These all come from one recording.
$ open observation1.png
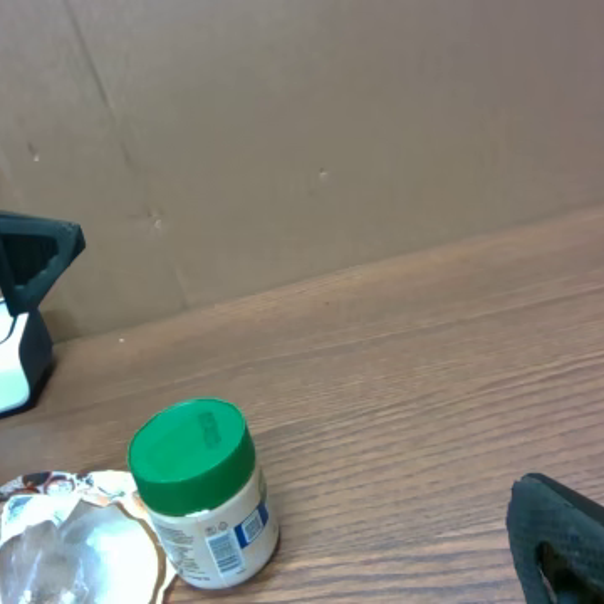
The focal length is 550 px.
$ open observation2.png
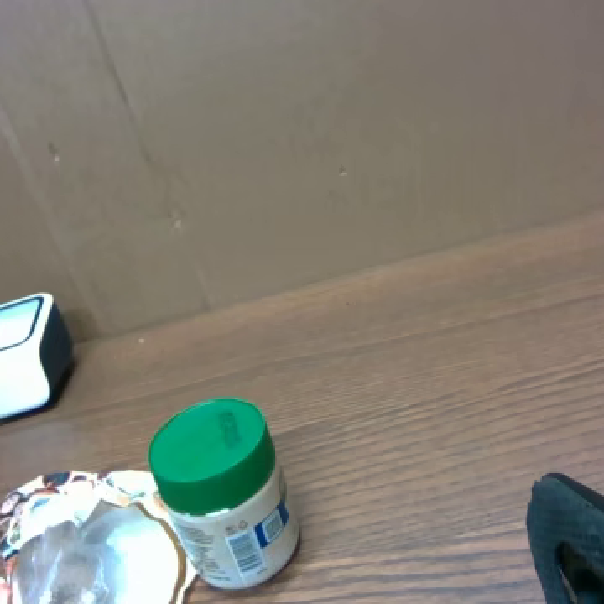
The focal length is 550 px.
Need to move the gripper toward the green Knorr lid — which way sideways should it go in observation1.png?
Left
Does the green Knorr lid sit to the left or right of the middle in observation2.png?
Left
